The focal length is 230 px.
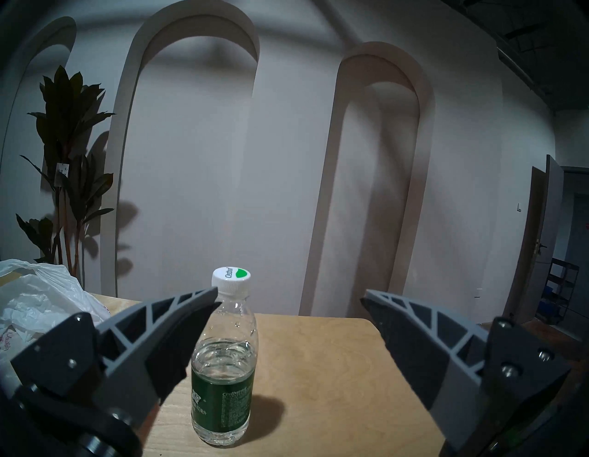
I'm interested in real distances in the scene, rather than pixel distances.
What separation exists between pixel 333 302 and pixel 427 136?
57.75 inches

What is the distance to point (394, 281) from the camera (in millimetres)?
1757

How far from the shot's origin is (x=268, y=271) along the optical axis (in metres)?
1.433

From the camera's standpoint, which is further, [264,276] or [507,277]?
[507,277]

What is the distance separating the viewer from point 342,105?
155.5cm

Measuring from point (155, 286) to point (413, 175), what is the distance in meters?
2.098

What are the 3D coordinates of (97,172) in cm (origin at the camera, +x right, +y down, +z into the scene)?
(-113.1, -32.3, 114.5)

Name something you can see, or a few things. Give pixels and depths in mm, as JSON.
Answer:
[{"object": "bottle", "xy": [225, 376], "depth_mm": 175}]

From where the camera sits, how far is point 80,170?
1.056 meters

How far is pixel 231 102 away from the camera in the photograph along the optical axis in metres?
1.413

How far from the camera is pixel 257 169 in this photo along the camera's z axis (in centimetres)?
132.7

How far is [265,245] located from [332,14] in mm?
1607

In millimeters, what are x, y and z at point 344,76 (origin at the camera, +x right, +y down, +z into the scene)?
(391, -1110, 1529)

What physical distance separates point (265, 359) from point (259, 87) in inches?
54.79

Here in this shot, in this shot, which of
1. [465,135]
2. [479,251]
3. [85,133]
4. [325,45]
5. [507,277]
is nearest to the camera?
[85,133]

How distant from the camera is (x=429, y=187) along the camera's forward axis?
1561mm

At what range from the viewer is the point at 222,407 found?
17.7 centimetres
